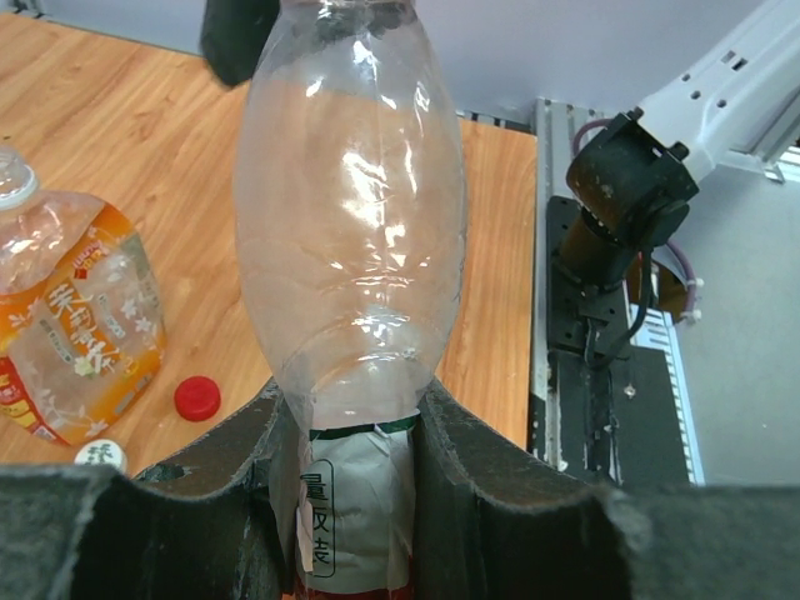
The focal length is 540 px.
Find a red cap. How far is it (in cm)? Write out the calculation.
Pixel: (199, 390)
Opposite edges: (174, 398), (220, 398)
Apparent size = 220 - 174 = 46 px
True size: about 3.2 cm
Depth = focal length * true size / apparent size = 540 * 3.2 / 46 = 37.6 cm
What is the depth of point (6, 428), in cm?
36.1
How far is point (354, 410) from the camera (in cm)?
9.6
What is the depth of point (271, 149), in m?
0.099
